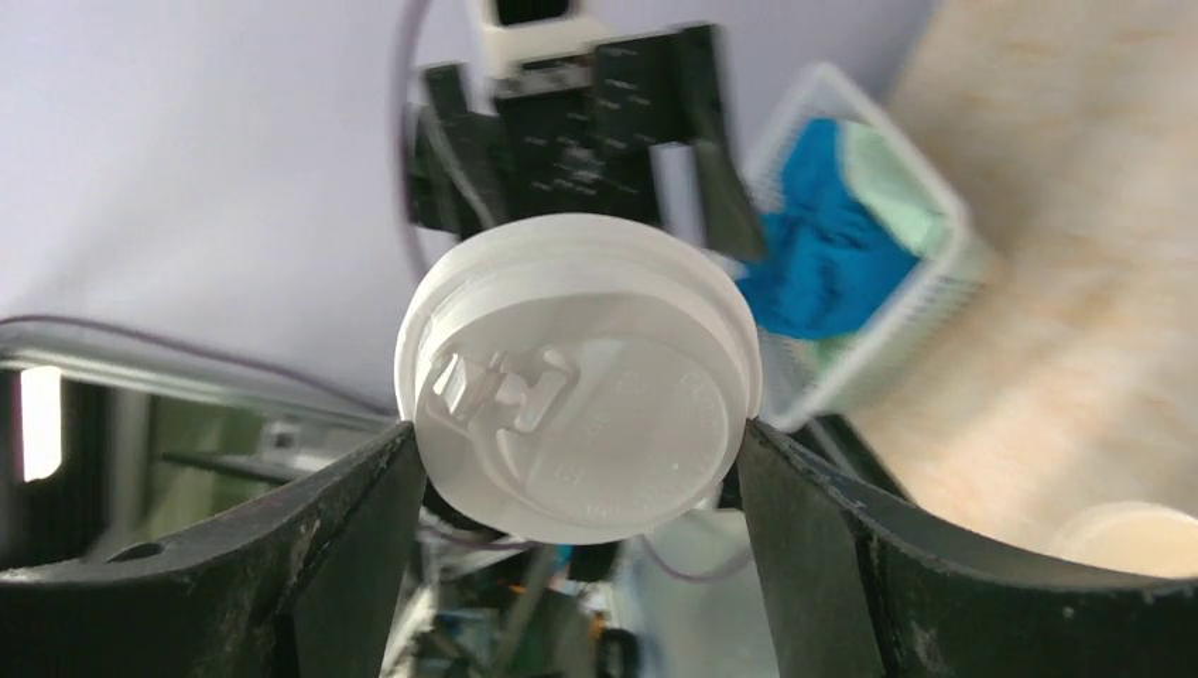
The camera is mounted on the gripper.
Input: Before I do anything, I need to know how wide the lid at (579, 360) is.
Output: Approximately 3.2 in.
